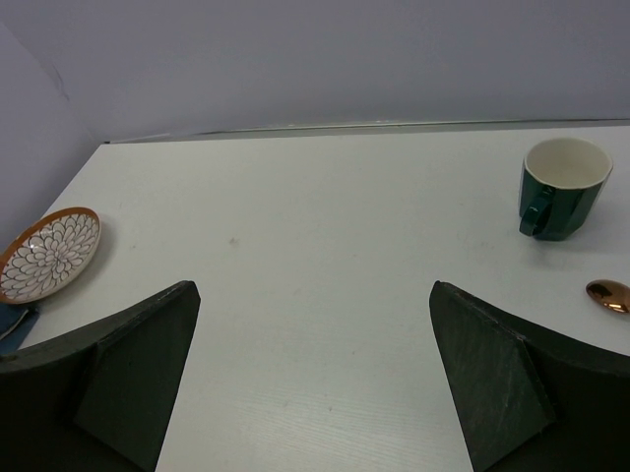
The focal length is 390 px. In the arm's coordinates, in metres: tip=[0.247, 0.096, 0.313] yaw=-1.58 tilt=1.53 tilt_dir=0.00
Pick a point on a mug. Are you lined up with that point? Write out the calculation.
Mug: pixel (561, 188)
Spot straight below the gripper: (391, 446)
Error right in the image ≈ 0.208 m
Error up in the image ≈ 0.210 m
Image right, in the arm's axes = (cos(yaw), sin(yaw)) = (cos(-1.58), sin(-1.58)) = (-0.009, -1.000)
Image up, in the arm's axes = (-sin(yaw), cos(yaw)) = (1.000, -0.009)
Move = error right × image right + error up × image up = 0.208 × (-0.009, -1.000) + 0.210 × (1.000, -0.009) = (0.208, -0.210) m
New position = tip + move = (0.247, 0.096) + (0.208, -0.210) = (0.455, -0.114) m
Distance to move = √(0.208² + (-0.210)²) = 0.296 m
Lined up (within 0.02 m)? 0.296 ≥ 0.02, so no
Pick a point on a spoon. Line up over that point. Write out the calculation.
Spoon: pixel (610, 293)
Spot straight below the gripper: (391, 446)
Error right in the image ≈ 0.256 m
Error up in the image ≈ 0.139 m
Image right, in the arm's axes = (cos(yaw), sin(yaw)) = (cos(-1.58), sin(-1.58)) = (-0.009, -1.000)
Image up, in the arm's axes = (-sin(yaw), cos(yaw)) = (1.000, -0.009)
Move = error right × image right + error up × image up = 0.256 × (-0.009, -1.000) + 0.139 × (1.000, -0.009) = (0.137, -0.257) m
New position = tip + move = (0.247, 0.096) + (0.137, -0.257) = (0.384, -0.161) m
Distance to move = √(0.137² + (-0.257)²) = 0.291 m
Lined up before moving (within 0.02 m)? 0.291 ≥ 0.02, so no
